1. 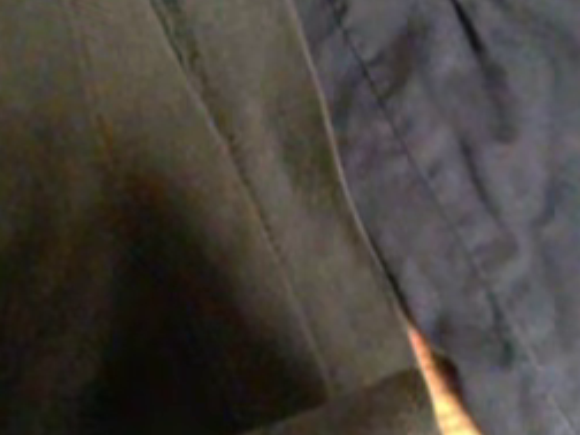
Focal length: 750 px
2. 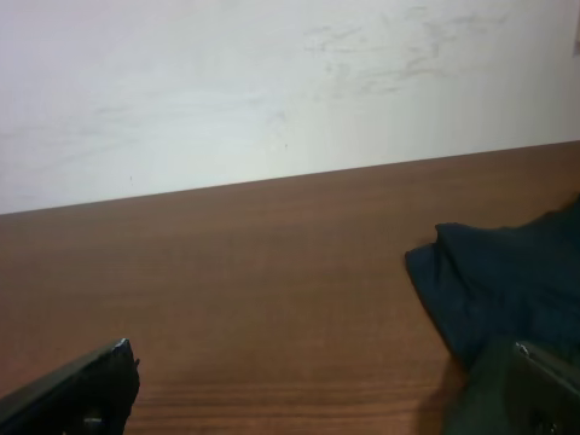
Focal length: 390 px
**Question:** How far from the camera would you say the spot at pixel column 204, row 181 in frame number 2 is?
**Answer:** That's 652 millimetres.

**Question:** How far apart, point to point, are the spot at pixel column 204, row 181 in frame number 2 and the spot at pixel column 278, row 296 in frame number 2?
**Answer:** About 326 millimetres, straight-line.

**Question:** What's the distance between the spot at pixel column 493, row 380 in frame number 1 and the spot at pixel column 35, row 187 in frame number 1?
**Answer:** Somewhere around 109 millimetres.

